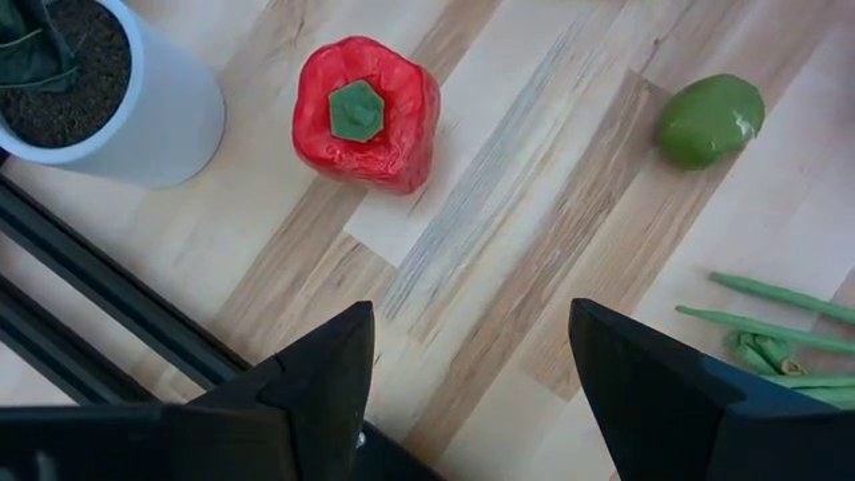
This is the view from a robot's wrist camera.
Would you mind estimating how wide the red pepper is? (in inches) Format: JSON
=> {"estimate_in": 2.6}
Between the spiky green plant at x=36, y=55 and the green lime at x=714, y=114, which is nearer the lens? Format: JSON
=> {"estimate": "spiky green plant"}
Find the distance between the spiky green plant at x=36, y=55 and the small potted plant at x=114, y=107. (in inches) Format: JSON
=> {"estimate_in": 1.3}
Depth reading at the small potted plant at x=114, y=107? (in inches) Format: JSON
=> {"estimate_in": 8.5}
